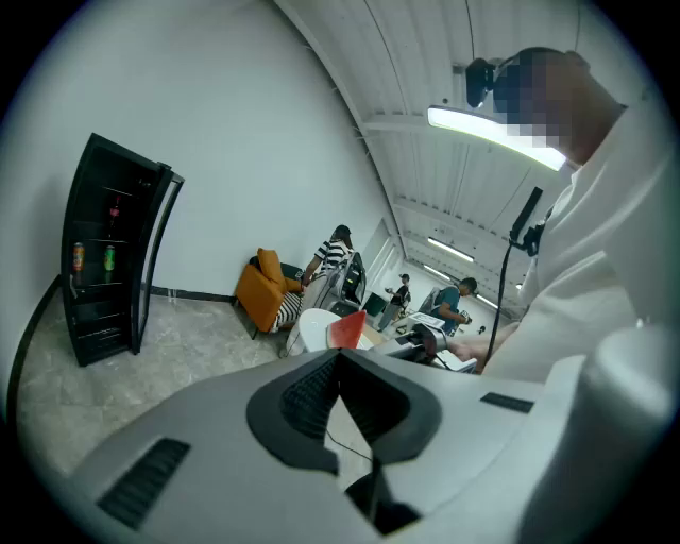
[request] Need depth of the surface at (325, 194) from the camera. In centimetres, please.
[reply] Roughly 219.6 centimetres
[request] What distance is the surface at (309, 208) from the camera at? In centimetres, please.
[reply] Roughly 208.9 centimetres
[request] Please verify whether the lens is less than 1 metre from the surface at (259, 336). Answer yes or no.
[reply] No
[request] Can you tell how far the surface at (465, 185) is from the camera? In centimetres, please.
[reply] Roughly 211.1 centimetres
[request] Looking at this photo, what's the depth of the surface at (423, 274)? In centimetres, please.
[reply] Roughly 520.3 centimetres
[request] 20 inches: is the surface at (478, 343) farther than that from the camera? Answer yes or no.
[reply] No
